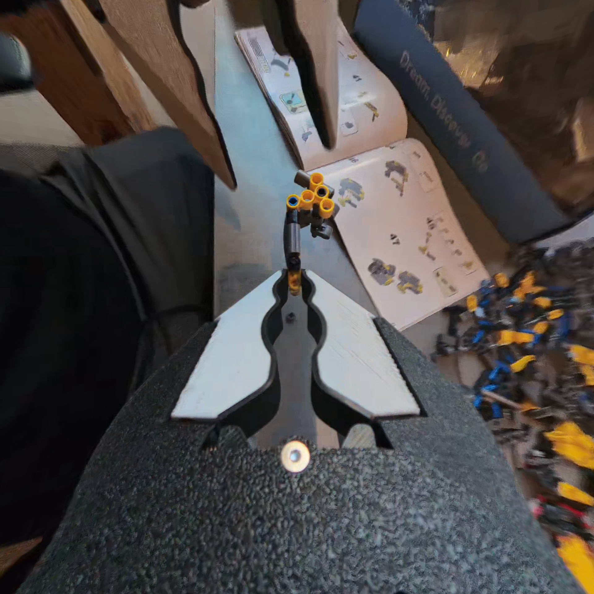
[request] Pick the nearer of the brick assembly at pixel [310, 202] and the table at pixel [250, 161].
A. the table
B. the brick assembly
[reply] B. the brick assembly
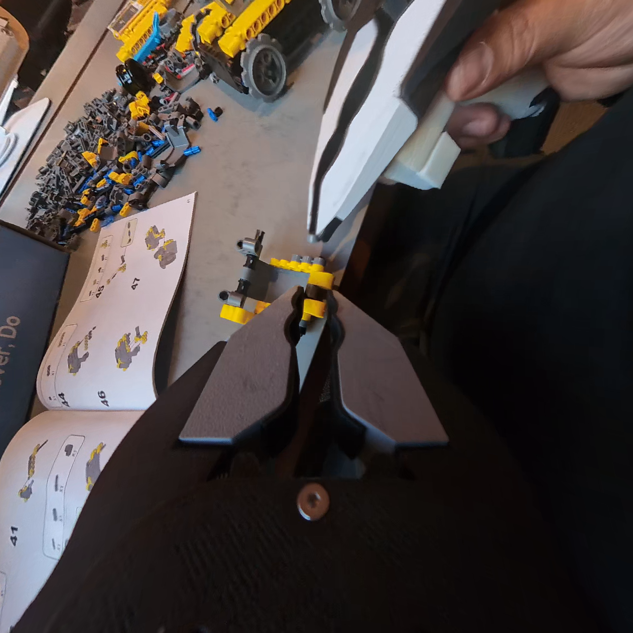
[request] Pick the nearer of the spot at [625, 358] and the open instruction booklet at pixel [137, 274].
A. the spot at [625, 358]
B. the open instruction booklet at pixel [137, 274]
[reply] A. the spot at [625, 358]
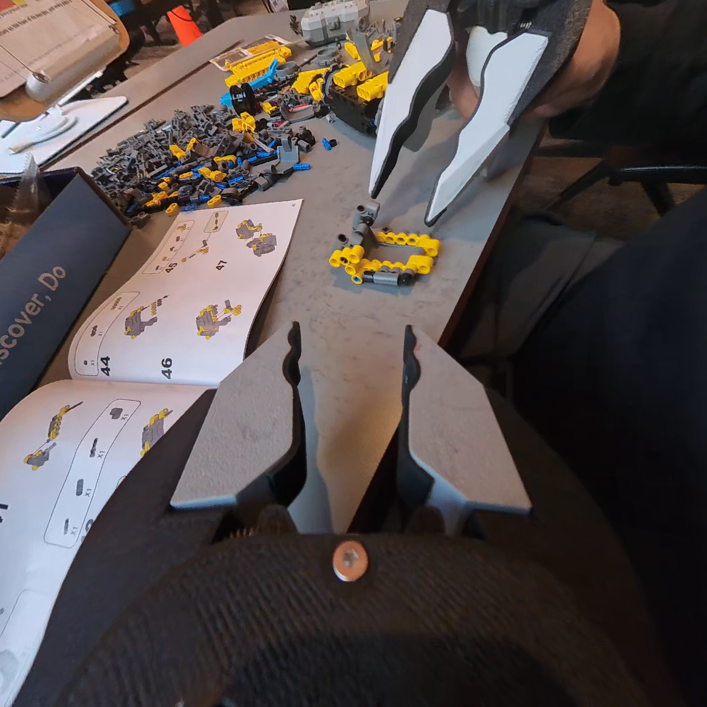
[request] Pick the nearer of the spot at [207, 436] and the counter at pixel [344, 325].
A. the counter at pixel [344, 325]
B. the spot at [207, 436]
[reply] B. the spot at [207, 436]
